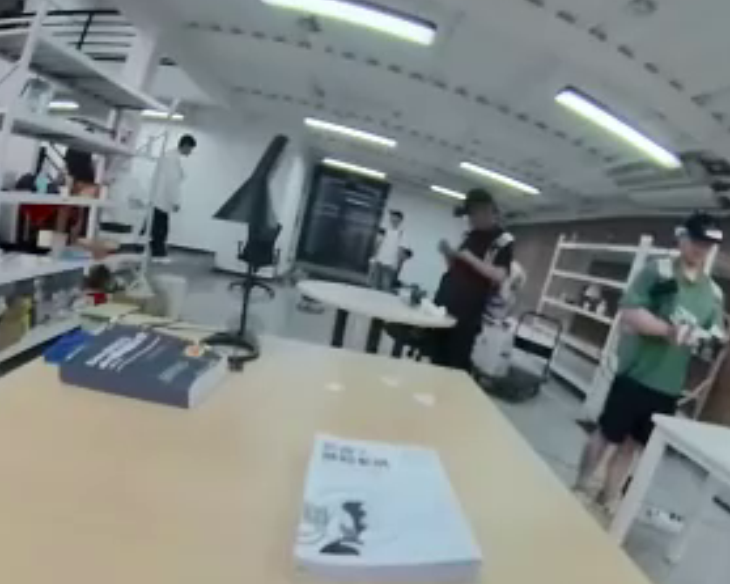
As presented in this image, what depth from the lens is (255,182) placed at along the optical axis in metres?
0.935

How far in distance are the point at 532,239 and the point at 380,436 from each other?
5975 mm

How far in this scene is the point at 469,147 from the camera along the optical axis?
5909 mm

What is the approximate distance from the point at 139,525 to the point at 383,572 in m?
0.257

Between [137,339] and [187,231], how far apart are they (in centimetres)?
695.7

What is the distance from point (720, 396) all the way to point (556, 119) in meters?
3.288

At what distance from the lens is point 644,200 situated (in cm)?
405.9

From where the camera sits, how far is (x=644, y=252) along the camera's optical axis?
3.464 metres

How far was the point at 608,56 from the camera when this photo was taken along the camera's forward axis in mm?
2316

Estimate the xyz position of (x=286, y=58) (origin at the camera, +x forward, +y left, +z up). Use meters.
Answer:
(4.544, 0.979, 2.619)

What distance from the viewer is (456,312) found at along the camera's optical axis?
250.9 centimetres

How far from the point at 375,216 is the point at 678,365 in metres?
5.429

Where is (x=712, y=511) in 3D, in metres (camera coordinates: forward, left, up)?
(1.649, -2.262, -1.389)

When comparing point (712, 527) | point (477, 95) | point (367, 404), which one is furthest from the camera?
point (477, 95)

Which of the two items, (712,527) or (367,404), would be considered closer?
(367,404)

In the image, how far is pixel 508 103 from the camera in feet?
12.985

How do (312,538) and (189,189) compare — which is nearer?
(312,538)

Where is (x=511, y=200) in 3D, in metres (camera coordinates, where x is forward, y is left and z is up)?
(6.068, -2.215, 1.526)

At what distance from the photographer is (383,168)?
6.342m

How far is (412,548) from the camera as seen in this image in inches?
13.80

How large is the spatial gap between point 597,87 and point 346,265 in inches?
178.46

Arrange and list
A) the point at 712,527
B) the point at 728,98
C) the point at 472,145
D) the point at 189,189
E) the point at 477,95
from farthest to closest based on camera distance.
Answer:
the point at 189,189, the point at 472,145, the point at 477,95, the point at 728,98, the point at 712,527

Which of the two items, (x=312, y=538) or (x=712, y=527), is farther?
(x=712, y=527)
